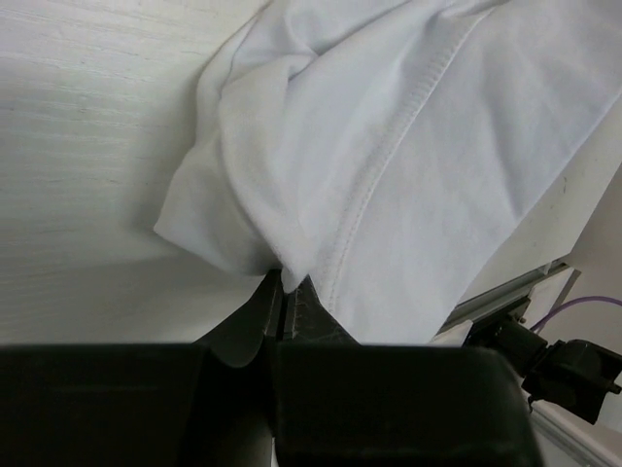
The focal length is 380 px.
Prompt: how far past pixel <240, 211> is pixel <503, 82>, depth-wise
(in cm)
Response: 7.7 centimetres

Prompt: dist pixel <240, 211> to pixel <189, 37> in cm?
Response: 6.1 centimetres

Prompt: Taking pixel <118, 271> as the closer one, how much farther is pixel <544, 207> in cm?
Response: 29.9 centimetres

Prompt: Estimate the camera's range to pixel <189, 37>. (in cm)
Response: 12.6 centimetres

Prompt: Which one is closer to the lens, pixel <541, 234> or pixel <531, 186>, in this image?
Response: pixel <531, 186>

